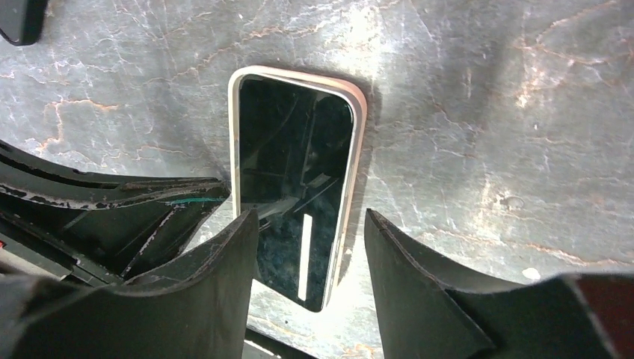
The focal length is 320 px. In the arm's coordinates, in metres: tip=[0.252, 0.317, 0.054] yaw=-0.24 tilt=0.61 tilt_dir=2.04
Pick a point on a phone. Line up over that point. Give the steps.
Phone: at (297, 111)
Spot straight below the gripper: (335, 190)
Error right in the picture ≈ -0.021 m
Error up in the picture ≈ 0.041 m
Picture right, in the arm's axes = (cos(yaw), sin(yaw)) = (cos(-0.24), sin(-0.24)) = (0.971, -0.238)
Picture up, in the arm's axes = (-sin(yaw), cos(yaw)) = (0.238, 0.971)
Move = error right × picture right + error up × picture up = -0.021 × (0.971, -0.238) + 0.041 × (0.238, 0.971) = (-0.011, 0.045) m
New position = tip + move = (0.252, 0.317) + (-0.011, 0.045) = (0.241, 0.362) m
Length of the move = √((-0.011)² + 0.045²) = 0.046 m
Lined up before moving (within 0.02 m)? 0.046 ≥ 0.02, so no
